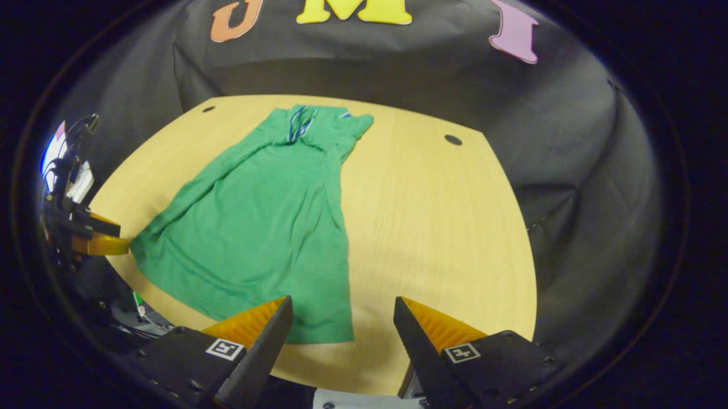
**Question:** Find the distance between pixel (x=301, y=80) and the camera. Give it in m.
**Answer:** Pixel (x=301, y=80) sits about 0.552 metres away.

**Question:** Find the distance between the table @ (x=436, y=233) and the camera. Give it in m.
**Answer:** The table @ (x=436, y=233) sits about 0.291 metres away.

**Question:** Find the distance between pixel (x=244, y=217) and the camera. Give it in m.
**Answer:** Pixel (x=244, y=217) sits about 0.257 metres away.

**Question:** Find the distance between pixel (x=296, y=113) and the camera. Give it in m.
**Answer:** Pixel (x=296, y=113) sits about 0.425 metres away.

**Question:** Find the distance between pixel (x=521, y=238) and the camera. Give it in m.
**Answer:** Pixel (x=521, y=238) sits about 0.308 metres away.

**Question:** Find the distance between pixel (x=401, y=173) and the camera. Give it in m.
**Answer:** Pixel (x=401, y=173) sits about 0.372 metres away.

